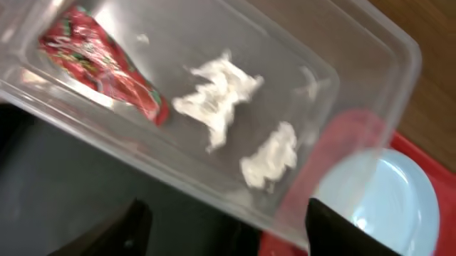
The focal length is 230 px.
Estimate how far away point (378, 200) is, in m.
0.293
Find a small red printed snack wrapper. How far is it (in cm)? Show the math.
Location: (80, 47)
Edges: (56, 23), (157, 124)
Size in the image = √((157 - 56)² + (124 - 23)²) = 143 px
True size ≈ 13.5 cm
Distance from the camera = focal length × true size / size in the image = 230 × 13.5 / 143 = 21.7 cm
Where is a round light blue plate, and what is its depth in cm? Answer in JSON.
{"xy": [393, 210], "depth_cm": 29.8}
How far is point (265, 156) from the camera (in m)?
0.245
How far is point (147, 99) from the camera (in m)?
0.232
